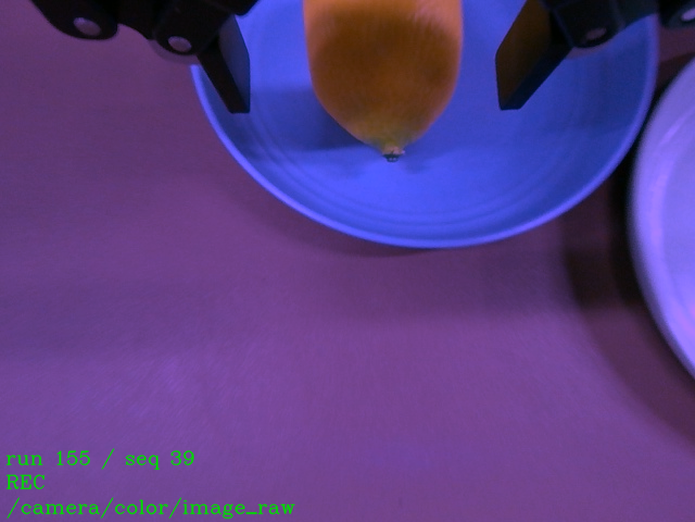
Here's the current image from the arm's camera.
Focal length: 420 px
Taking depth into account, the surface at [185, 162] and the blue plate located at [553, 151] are 0.17 m apart.
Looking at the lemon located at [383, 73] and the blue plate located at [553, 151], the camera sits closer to the lemon.
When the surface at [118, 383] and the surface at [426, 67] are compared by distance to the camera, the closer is the surface at [426, 67].
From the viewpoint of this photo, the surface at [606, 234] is 0.19 m away.
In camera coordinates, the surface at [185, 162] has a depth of 0.19 m.
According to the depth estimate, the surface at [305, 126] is 0.19 m from the camera.
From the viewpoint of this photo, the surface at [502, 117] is 0.19 m away.
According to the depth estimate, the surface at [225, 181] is 0.19 m from the camera.
